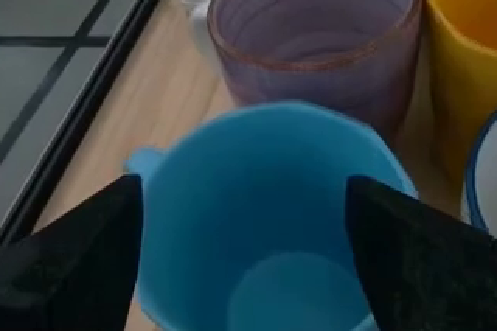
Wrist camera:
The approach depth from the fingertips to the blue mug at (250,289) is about 76 mm.
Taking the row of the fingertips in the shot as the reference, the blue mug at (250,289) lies below it.
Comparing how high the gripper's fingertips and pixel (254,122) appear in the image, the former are lower.
